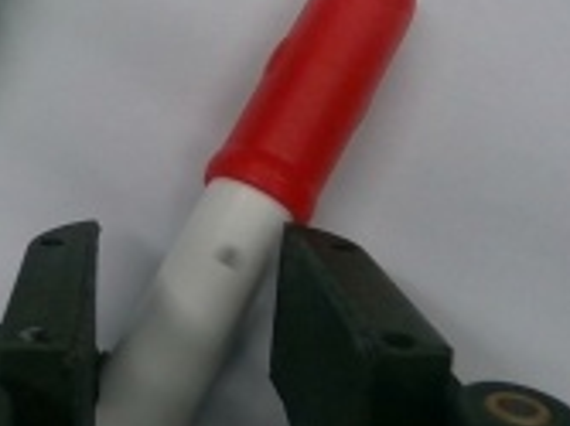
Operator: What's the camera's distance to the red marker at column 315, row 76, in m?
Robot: It's roughly 0.122 metres from the lens.
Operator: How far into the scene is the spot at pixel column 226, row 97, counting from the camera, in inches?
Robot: 5.0 inches, roughly.
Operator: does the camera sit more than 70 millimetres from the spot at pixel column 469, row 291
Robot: Yes.
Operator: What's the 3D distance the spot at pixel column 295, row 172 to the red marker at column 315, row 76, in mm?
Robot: Estimated: 16 millimetres.
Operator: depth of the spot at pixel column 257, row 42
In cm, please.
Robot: Roughly 13.1 centimetres.
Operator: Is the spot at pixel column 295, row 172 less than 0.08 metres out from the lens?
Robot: No.
